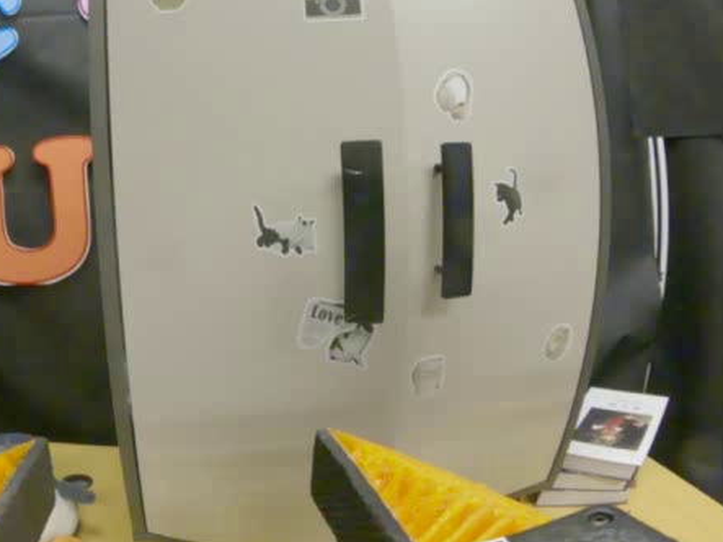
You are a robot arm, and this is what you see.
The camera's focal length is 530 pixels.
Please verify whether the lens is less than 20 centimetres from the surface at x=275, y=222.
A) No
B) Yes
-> A) No
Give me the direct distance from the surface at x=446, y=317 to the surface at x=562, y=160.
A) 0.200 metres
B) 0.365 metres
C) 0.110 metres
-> A) 0.200 metres
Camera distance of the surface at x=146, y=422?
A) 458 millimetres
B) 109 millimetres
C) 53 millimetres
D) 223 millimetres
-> A) 458 millimetres
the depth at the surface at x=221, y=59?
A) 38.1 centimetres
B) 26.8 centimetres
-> A) 38.1 centimetres
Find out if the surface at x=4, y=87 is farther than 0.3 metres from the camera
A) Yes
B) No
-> A) Yes
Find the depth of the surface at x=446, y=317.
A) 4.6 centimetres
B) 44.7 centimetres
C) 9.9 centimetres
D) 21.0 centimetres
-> B) 44.7 centimetres
